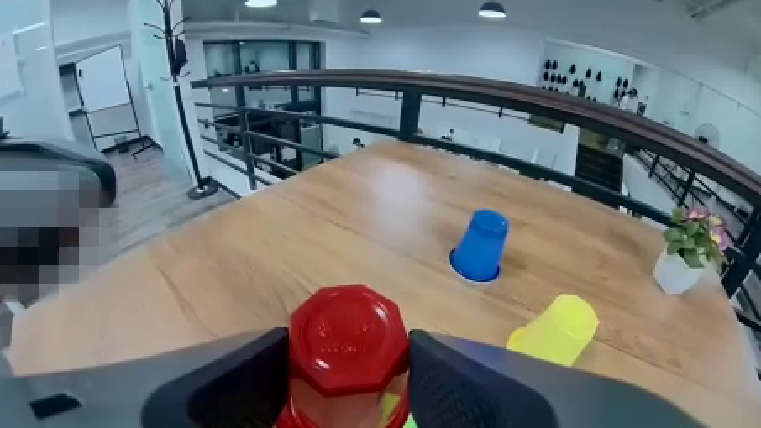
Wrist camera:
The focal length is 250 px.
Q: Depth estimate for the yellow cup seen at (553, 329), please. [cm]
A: The yellow cup seen at (553, 329) is at a depth of 17.4 cm.
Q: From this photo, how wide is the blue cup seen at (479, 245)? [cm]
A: The real width of the blue cup seen at (479, 245) is roughly 5.7 cm.
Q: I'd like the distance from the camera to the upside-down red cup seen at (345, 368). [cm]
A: The range from the camera to the upside-down red cup seen at (345, 368) is 8.2 cm.
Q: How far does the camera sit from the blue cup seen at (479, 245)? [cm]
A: The distance between the lens and the blue cup seen at (479, 245) is 29.1 cm.
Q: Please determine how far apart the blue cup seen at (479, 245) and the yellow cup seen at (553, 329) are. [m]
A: The distance of the blue cup seen at (479, 245) from the yellow cup seen at (553, 329) is about 0.133 m.
